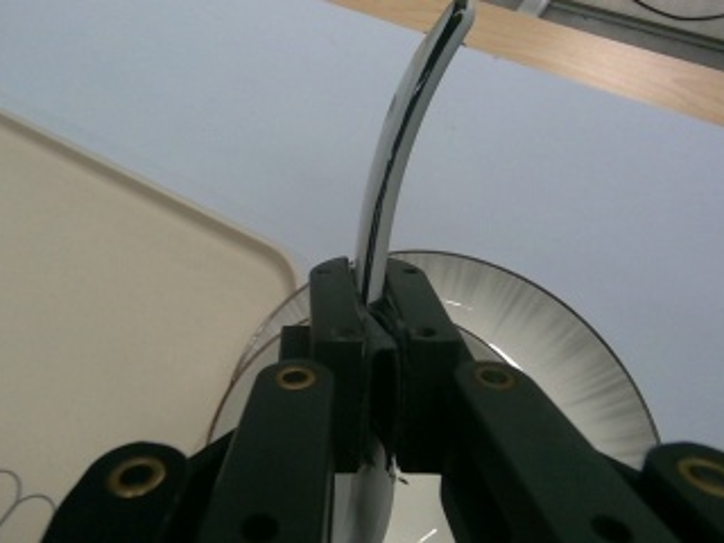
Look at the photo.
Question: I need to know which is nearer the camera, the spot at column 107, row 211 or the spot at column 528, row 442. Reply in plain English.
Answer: The spot at column 528, row 442 is in front.

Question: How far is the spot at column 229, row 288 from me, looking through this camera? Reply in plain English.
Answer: Roughly 26.7 centimeters from the viewpoint.

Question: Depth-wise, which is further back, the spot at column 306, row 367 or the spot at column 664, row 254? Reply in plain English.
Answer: The more distant is the spot at column 664, row 254.

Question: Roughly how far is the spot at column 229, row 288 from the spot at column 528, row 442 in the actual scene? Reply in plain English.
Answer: Close to 22.7 centimeters.

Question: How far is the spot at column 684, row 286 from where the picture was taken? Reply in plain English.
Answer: About 28.9 centimeters.

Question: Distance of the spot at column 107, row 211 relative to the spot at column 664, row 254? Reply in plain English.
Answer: Straight line: 33.1 centimeters.

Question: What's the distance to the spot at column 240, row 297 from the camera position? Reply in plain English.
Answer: It's 26.5 centimeters away.

